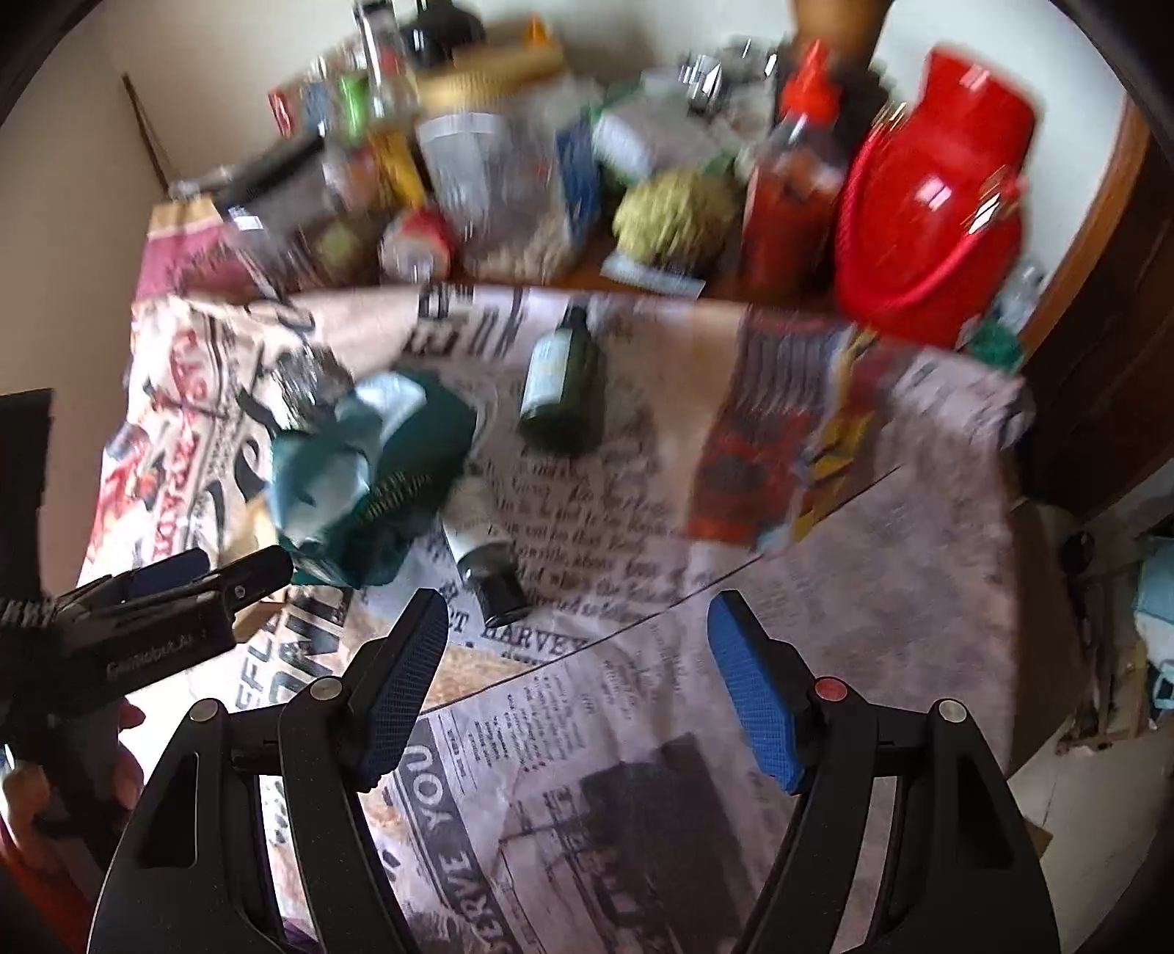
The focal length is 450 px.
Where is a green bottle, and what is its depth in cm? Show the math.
Position in the image: (561, 390)
Endpoints: (526, 376), (603, 384)
Apparent span = sqrt((603 - 526)^2 + (384 - 376)^2) = 77 px
Real span ≈ 3.7 cm
Distance from the camera = focal length * real span / apparent span = 450 * 3.7 / 77 = 21.6 cm
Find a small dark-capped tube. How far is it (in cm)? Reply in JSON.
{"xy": [484, 558], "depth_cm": 18.8}
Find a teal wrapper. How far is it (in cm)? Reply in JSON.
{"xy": [367, 470], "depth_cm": 17.8}
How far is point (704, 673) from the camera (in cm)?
17.7
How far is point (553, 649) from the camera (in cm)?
19.0
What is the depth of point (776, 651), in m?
0.088
